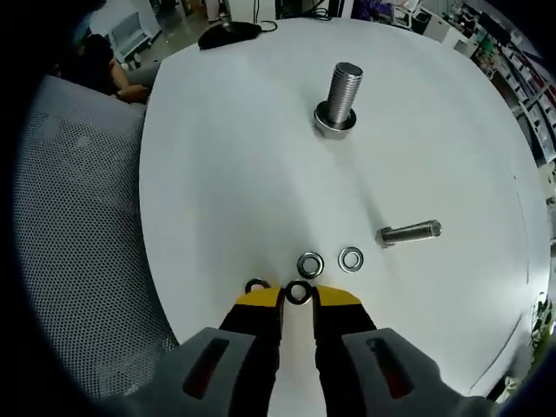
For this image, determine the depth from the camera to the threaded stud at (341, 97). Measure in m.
About 0.109 meters from the camera.
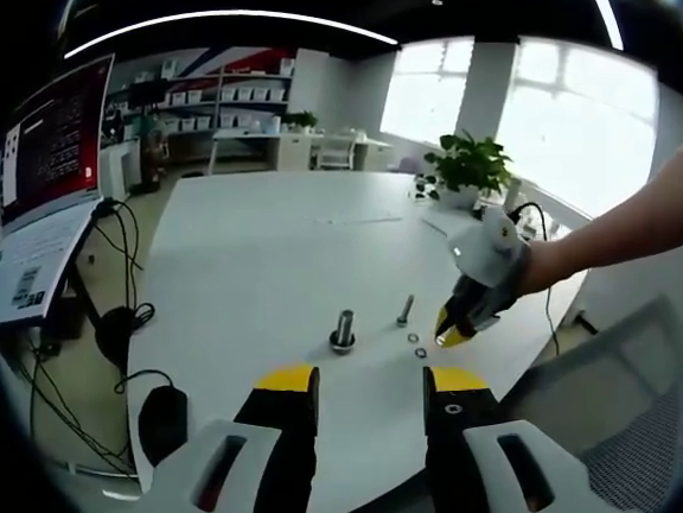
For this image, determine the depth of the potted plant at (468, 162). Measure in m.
About 0.937 meters from the camera.
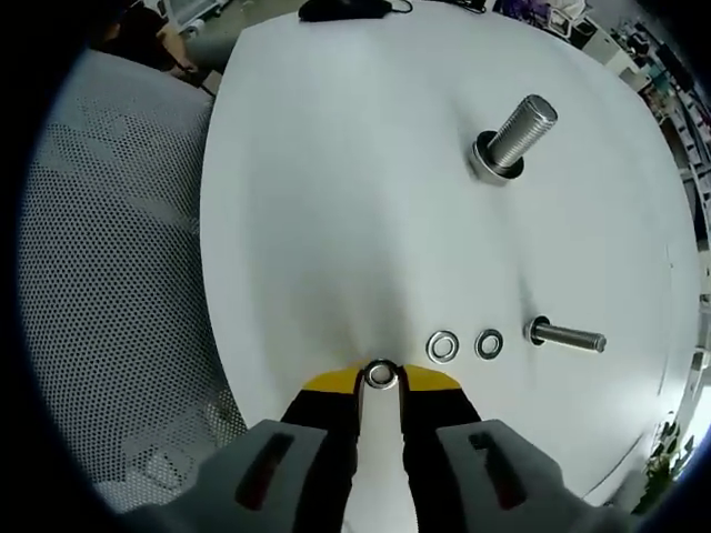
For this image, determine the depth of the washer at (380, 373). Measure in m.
About 0.121 meters from the camera.
